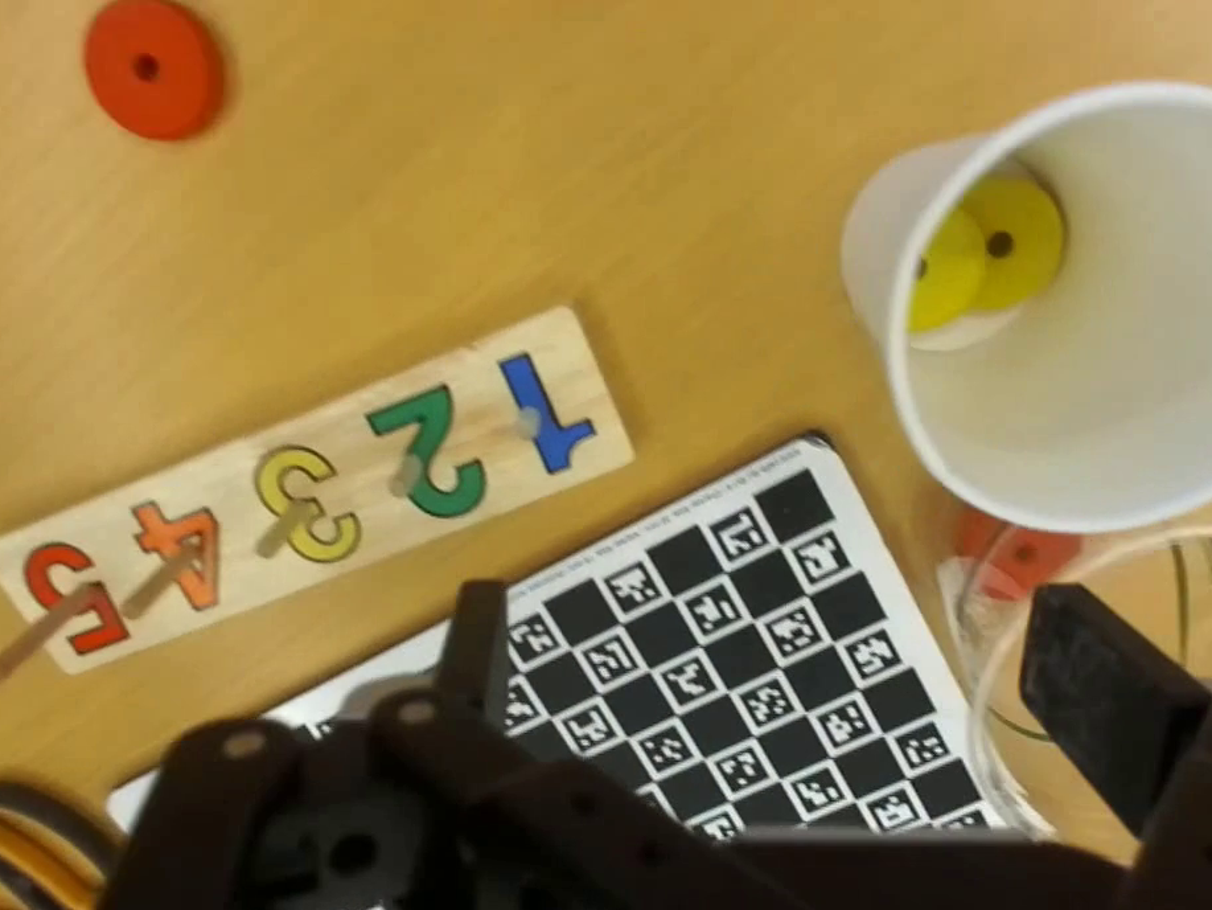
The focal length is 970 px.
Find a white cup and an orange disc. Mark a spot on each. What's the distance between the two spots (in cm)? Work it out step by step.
White cup: at (1102, 414), depth ≈ 23.7 cm
Orange disc: at (151, 50), depth ≈ 26.6 cm
Gap in the image plane ≈ 26.6 cm
Depth gap = 26.6 − 23.7 = 2.9 cm
Straight-line distance = √(gap in the image plane² + depth gap²) = √(26.6² + 2.9²) = 26.8 cm
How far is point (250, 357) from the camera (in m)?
0.308
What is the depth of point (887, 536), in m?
0.322
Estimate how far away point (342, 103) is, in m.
0.279
